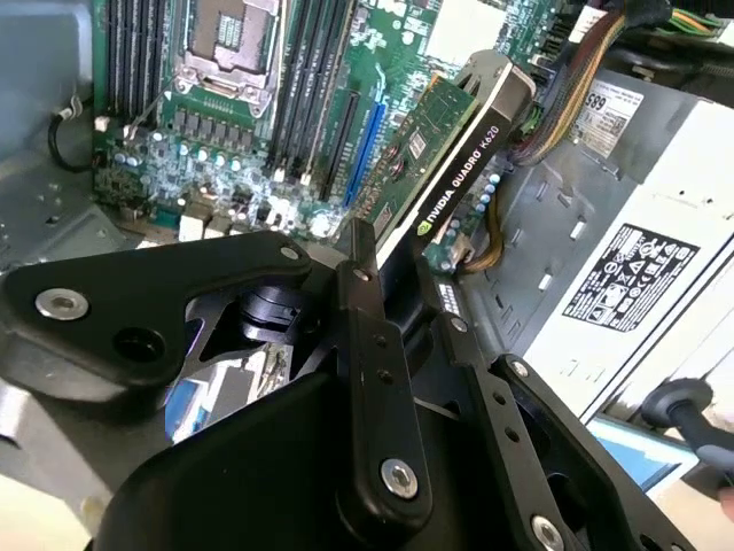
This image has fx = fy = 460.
Which one is more distant from the lens: the surface at x=491, y=437 or the graphics card at x=442, y=149? -> The graphics card at x=442, y=149.
Which one is more distant from the lens: the surface at x=100, y=119 or the surface at x=516, y=377? -> The surface at x=100, y=119.
Which one is more distant from the lens: the surface at x=634, y=49 or the surface at x=203, y=91? -> The surface at x=203, y=91.
Which one is more distant from the lens: the surface at x=423, y=258 or the surface at x=281, y=71? -> The surface at x=281, y=71.
The surface at x=281, y=71 from the graphics card at x=442, y=149, distance? No need to be exact. Don't use digits. -> Twenty-four centimetres.
how far between the surface at x=100, y=119 and the surface at x=203, y=91
No need to be exact. Don't use digits. -> Eight centimetres.
What is the Euclidean distance between the surface at x=423, y=258 and the surface at x=491, y=437? No need to be exact. Don't use digits. -> Seven centimetres.
